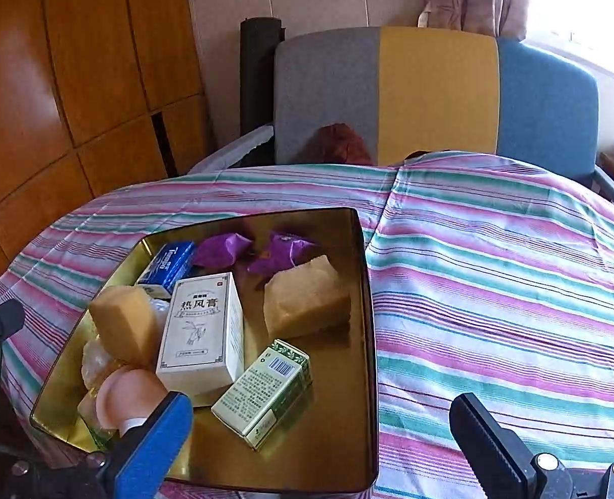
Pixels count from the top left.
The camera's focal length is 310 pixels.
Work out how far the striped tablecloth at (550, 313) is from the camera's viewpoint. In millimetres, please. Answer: 249mm
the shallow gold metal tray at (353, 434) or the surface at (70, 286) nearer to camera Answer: the shallow gold metal tray at (353, 434)
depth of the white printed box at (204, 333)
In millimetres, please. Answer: 200mm
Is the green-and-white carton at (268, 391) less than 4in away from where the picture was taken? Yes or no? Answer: no
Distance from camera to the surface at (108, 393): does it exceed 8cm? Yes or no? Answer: yes
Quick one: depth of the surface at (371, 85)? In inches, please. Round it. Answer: 35in
